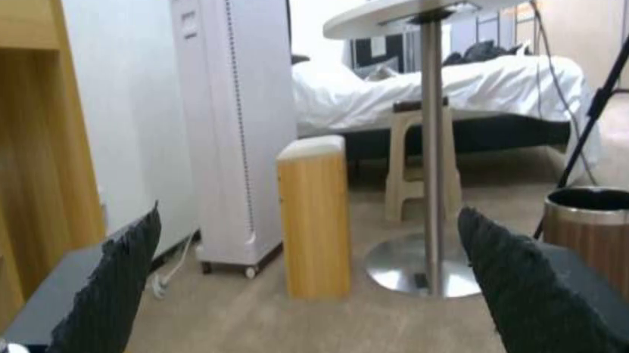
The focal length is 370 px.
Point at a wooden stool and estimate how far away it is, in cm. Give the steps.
Location: (312, 165)
Endpoints: (282, 219), (348, 215)
Size in pixels = √((348 − 282)² + (219 − 215)²) = 66 px
Physical size ≈ 22.6 cm
Distance = focal length × physical size ÷ size in pixels = 370 × 22.6 ÷ 66 = 126.7 cm
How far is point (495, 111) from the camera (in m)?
2.024
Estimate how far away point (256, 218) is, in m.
1.524
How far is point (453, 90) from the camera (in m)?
2.095
